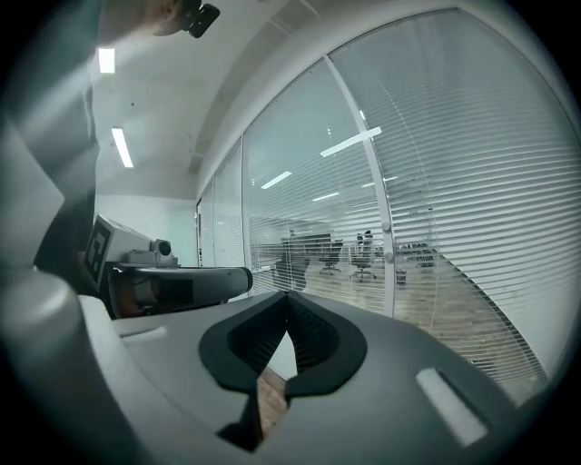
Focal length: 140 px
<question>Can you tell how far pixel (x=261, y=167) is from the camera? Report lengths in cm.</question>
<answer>About 96 cm.</answer>
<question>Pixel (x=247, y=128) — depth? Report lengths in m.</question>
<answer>Its depth is about 1.18 m.</answer>
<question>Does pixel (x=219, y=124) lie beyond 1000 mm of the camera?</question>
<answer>yep</answer>
